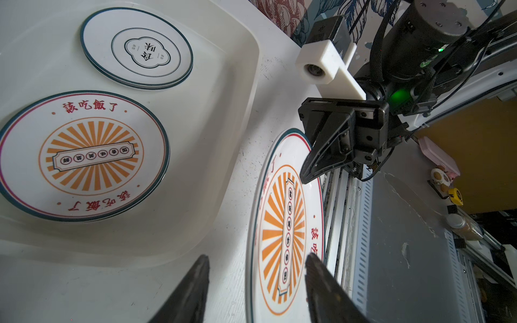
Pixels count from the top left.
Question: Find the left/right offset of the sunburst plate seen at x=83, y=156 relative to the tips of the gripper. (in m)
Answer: Something like 0.233 metres left.

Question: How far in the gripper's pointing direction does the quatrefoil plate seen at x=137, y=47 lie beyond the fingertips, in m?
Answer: About 0.342 metres.

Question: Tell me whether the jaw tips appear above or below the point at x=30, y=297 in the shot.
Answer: The jaw tips appear above the point at x=30, y=297 in the shot.

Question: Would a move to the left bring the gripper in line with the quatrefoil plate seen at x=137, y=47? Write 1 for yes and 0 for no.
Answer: 1

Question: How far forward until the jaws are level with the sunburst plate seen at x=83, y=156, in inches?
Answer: Around 6.4 inches to go.

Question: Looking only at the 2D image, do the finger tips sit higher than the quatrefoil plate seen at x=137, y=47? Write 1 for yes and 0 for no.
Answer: 0.

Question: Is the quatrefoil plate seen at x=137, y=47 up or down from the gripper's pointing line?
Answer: You'd move up.

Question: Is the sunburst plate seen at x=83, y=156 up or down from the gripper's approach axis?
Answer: Move down.

